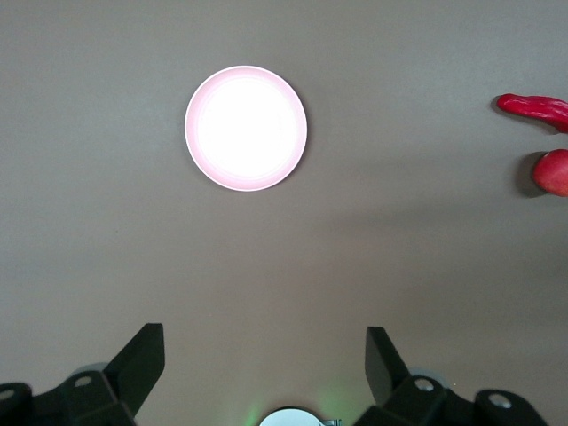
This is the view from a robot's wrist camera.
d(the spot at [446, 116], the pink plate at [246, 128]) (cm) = 33.7
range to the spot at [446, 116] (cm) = 57.4
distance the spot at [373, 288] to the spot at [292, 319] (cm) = 16.3
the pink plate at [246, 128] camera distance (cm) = 57.5
